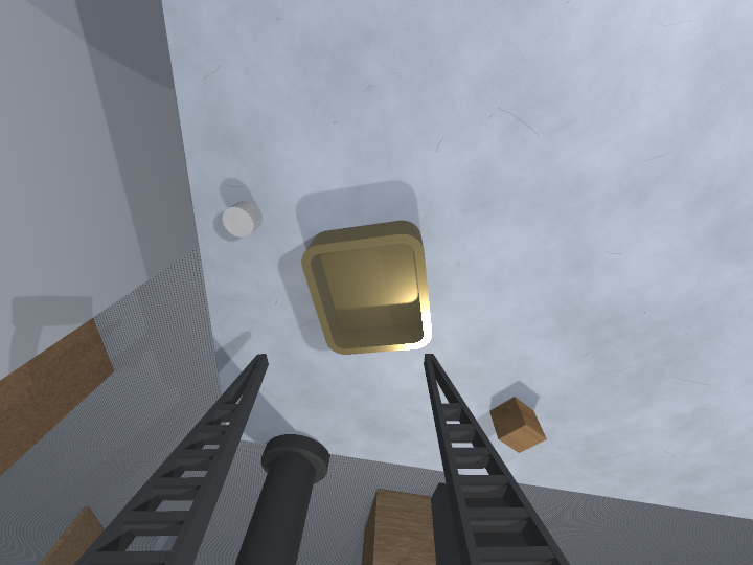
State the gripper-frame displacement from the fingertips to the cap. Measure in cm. left by 8.9; up by 1.1; forward by 13.6
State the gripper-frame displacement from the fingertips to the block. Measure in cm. right by 15.8; down by 19.7; forward by 9.9
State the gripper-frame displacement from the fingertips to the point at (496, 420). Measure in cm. right by 14.6; down by 21.4; forward by 11.6
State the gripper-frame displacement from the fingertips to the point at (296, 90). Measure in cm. left by 4.0; up by 9.5; forward by 15.2
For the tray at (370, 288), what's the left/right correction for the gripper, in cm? right by 0.9
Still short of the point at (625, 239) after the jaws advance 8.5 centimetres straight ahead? yes
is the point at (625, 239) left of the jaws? no
